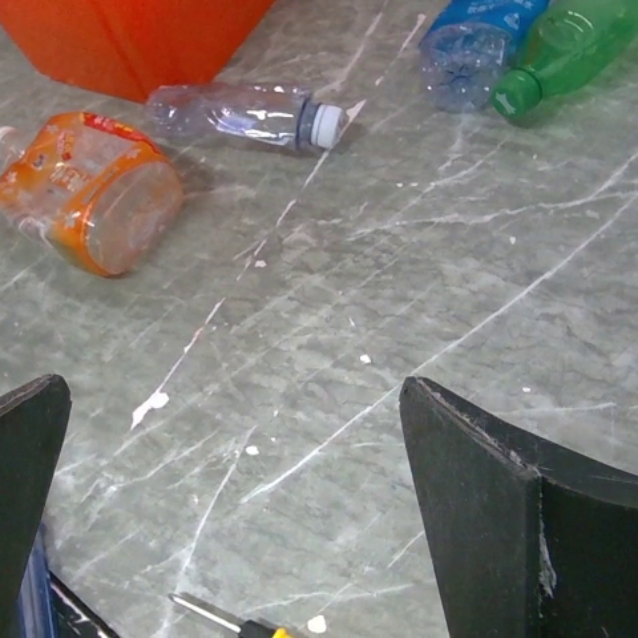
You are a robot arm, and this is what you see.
Q: Tapping the white cap at (330, 122) on its right side as the camera sees it: will that move the white cap at (330, 122) away from the blue-labelled bottle at (475, 36)?
A: yes
Q: Project the centers of the orange-labelled bottle at (87, 185) and the white cap at (330, 122) onto the image's horizontal axis. Which end of the resulting interval, left or right, comes from the orange-labelled bottle at (87, 185)?
A: left
Q: If someone slid the blue-labelled bottle at (475, 36) farther out on the gripper's same side, would it move right or left as seen by the camera?
A: right
